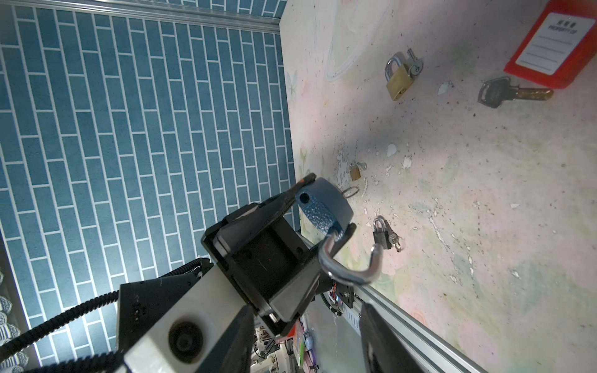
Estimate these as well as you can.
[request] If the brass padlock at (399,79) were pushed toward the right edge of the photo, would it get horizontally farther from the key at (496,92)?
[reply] no
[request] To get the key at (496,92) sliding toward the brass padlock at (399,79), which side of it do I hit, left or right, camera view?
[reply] right
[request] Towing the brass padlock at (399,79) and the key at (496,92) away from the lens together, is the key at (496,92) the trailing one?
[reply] yes
